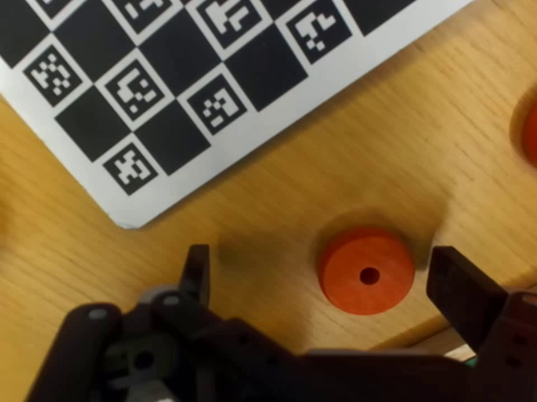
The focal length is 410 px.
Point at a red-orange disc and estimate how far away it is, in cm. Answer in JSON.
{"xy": [368, 291], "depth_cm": 16.3}
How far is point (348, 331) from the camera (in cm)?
18.2
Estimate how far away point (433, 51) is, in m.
0.14
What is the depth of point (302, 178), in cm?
15.8
